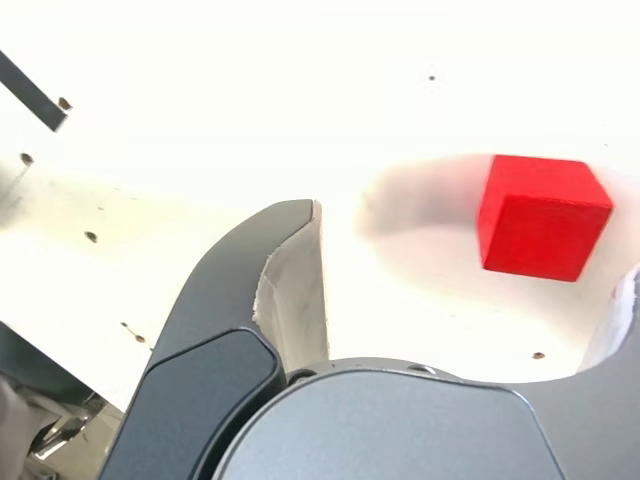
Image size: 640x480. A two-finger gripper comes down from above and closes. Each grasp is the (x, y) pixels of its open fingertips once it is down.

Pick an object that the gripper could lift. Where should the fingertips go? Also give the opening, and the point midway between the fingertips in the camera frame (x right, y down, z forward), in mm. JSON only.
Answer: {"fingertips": [[469, 249], [597, 143]], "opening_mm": 74, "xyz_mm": [101, -18, 187]}

